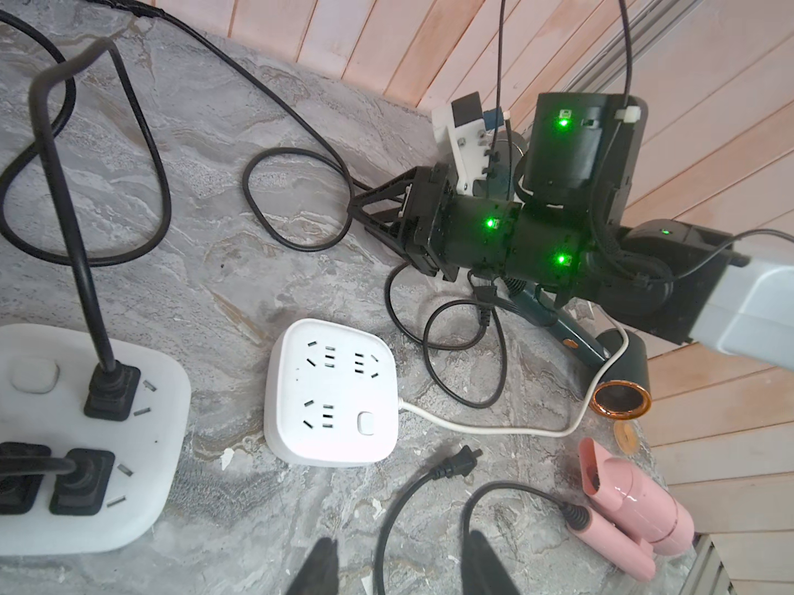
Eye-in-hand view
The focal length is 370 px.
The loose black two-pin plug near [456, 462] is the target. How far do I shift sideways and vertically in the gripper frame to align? 48 millimetres right and 146 millimetres down
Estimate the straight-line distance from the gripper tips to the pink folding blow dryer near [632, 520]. 432 millimetres
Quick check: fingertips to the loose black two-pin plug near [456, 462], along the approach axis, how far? 180 millimetres
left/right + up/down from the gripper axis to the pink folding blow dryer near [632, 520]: 258 millimetres right and 267 millimetres down
